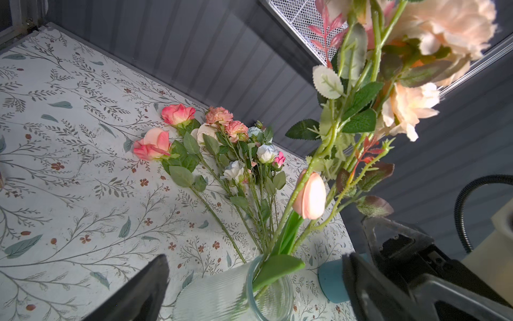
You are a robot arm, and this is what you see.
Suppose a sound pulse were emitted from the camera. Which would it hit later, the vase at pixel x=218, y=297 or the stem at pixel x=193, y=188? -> the stem
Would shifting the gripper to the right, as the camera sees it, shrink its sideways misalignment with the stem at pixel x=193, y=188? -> no
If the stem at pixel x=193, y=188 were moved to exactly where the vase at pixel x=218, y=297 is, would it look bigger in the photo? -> yes
